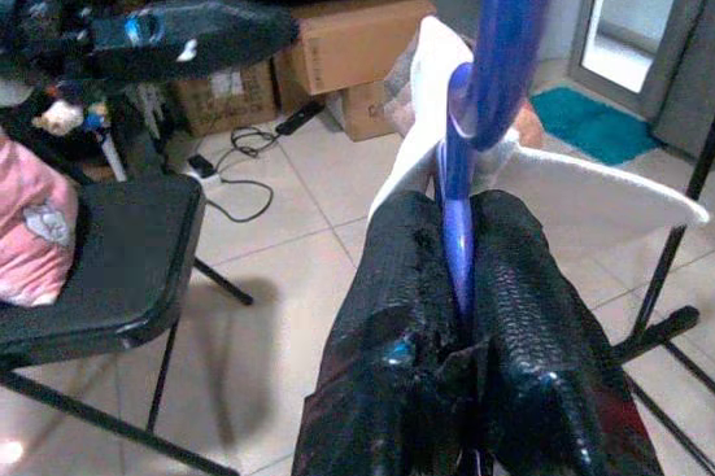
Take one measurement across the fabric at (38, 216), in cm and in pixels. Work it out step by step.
Real size ≈ 21.9 cm
Endpoints: (38, 160), (38, 305)
Size in pixels = 305 − 160 = 145 px
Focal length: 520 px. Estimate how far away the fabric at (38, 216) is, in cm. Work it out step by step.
Distance = focal length × real size / size in pixels = 520 × 21.9 / 145 = 78.5 cm
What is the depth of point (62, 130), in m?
1.164
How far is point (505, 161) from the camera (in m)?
0.093
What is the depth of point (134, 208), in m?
0.877
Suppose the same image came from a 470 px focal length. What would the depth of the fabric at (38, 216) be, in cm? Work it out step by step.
Distance = focal length × real size / size in pixels = 470 × 21.9 / 145 = 71.0 cm
